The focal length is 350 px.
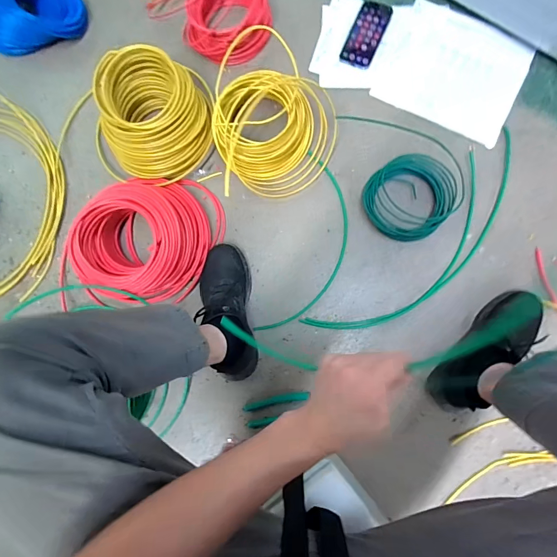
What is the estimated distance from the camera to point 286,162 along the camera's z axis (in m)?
0.78

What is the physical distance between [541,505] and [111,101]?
2.981ft

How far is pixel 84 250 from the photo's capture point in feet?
2.27

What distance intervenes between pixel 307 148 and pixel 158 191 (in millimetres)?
334

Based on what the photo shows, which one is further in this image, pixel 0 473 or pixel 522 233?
pixel 522 233

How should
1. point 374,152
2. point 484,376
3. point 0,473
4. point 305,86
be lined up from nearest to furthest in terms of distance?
1. point 0,473
2. point 484,376
3. point 305,86
4. point 374,152

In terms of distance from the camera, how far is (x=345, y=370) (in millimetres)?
343

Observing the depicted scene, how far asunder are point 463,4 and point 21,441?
1.11 metres

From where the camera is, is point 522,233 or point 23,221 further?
point 23,221

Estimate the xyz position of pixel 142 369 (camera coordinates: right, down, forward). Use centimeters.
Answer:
(-17.0, 11.4, 44.4)

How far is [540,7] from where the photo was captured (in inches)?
29.04

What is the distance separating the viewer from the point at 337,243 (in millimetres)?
768

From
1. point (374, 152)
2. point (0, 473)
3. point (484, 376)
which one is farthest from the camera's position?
point (374, 152)

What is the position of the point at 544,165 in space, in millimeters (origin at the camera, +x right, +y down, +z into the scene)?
(567, -241, 754)

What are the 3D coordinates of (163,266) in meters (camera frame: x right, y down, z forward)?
(-0.228, -0.023, 0.707)

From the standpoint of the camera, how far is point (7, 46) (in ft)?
2.79

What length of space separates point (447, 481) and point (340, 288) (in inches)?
16.68

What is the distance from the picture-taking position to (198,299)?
779mm

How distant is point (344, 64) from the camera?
81.6 centimetres

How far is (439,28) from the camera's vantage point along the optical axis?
31.26 inches

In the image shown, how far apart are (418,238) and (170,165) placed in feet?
1.83

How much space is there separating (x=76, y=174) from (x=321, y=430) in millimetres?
822

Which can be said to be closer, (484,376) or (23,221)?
(484,376)
